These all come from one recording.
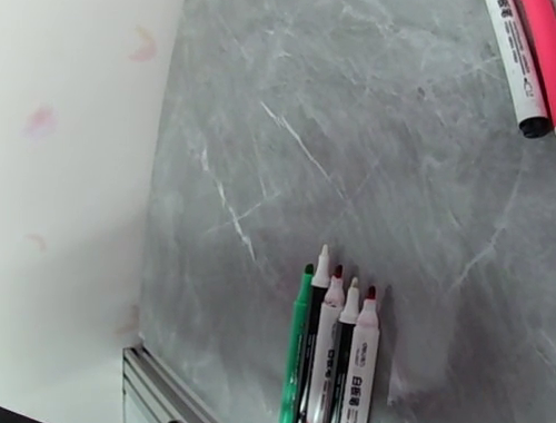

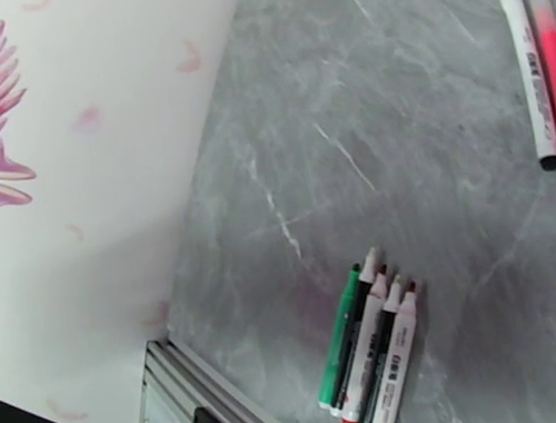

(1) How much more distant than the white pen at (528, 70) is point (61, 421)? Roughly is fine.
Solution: About 40 centimetres
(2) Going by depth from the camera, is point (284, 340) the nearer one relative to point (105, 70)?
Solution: Yes
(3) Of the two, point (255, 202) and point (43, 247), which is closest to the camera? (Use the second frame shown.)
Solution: Point (255, 202)
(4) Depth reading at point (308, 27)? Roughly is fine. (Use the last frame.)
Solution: About 51 centimetres
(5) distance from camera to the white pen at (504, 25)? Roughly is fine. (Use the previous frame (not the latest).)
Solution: About 20 centimetres
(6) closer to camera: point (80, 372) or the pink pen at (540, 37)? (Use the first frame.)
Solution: The pink pen at (540, 37)
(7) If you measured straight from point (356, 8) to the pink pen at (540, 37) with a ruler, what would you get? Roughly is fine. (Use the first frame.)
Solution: About 16 centimetres
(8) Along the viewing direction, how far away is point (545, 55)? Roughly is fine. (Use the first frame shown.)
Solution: About 18 centimetres
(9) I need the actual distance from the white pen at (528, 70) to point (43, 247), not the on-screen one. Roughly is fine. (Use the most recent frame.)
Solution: About 65 centimetres
